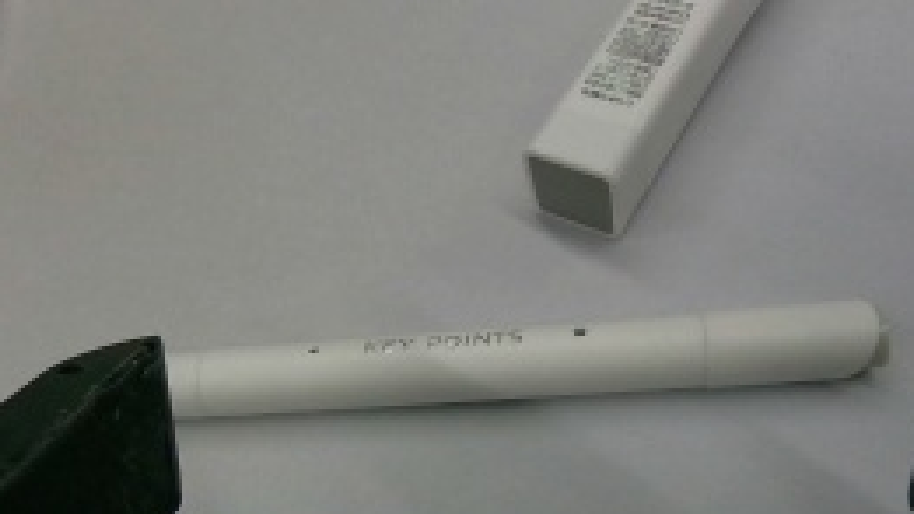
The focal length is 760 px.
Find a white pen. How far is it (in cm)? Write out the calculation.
Pixel: (520, 358)
Endpoints: (525, 331), (530, 397)
Span in the image = sqrt((530 - 525)^2 + (397 - 331)^2) = 66 px
Real span ≈ 1.1 cm
Distance from the camera = focal length * real span / span in the image = 760 * 1.1 / 66 = 12.7 cm
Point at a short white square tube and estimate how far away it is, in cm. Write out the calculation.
Pixel: (670, 54)
Endpoints: (618, 18), (714, 76)
Span in the image = sqrt((714 - 618)^2 + (76 - 18)^2) = 112 px
Real span ≈ 2.3 cm
Distance from the camera = focal length * real span / span in the image = 760 * 2.3 / 112 = 15.6 cm
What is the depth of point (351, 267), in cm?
16.1
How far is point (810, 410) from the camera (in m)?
0.125
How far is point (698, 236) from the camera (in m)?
0.147
